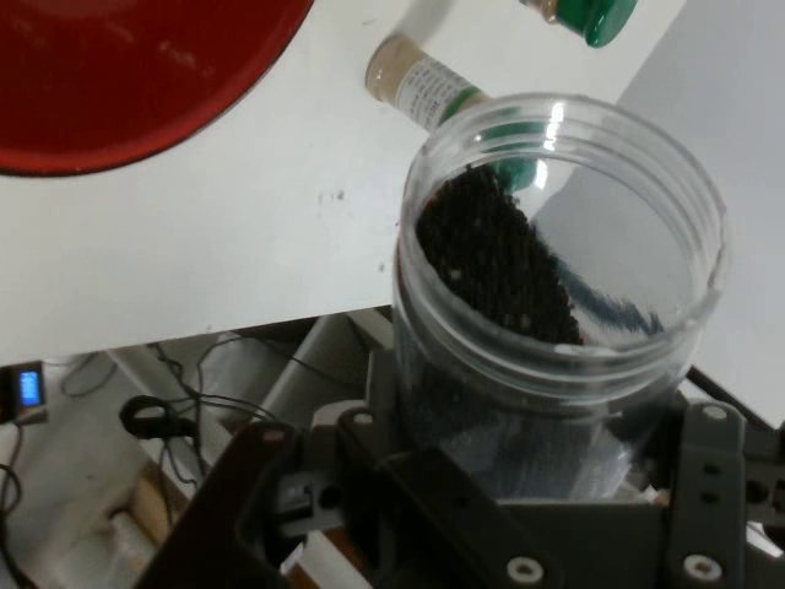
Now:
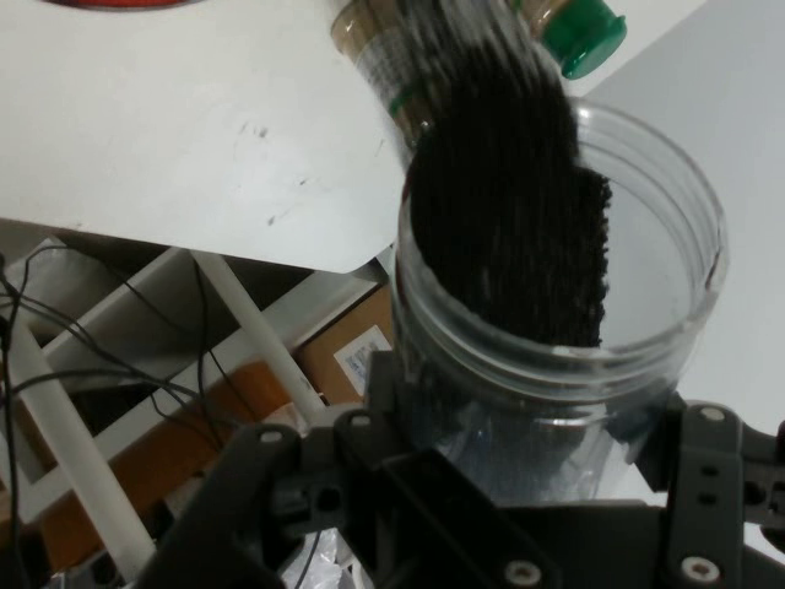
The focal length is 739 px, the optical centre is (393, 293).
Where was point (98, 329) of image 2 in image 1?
[280, 407]
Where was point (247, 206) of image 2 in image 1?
[352, 263]
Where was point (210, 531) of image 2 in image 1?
on the gripper
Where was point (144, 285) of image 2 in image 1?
[309, 355]
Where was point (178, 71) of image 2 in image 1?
[242, 172]
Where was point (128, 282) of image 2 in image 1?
[294, 357]
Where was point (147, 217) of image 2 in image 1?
[266, 302]
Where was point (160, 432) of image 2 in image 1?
hidden
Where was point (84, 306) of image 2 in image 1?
[266, 388]
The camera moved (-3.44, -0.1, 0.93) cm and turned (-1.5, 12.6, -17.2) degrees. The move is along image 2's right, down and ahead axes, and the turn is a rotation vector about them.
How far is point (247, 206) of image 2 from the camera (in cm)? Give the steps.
In image 1: (352, 263)
Lens distortion: small
Without the rotation = (352, 263) rotated by (1.5, -12.6, 17.2) degrees = (201, 206)
Disparity in x = 201 - 247 = -46 px
Pixels from centre = 201 - 393 = -192 px
Depth = (focal length * move right - pixels from centre * move ahead) / disparity = (739 * (-3.44) - (-192) * 0.93) / (-46) = (-2542.16 - (-178.56)) / (-46) = -2363.6 / (-46) = 51.4 cm
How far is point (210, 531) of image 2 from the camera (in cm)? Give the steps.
In image 1: it moves with the camera, so can't triangulate
Depth by eye: about 10.8 cm
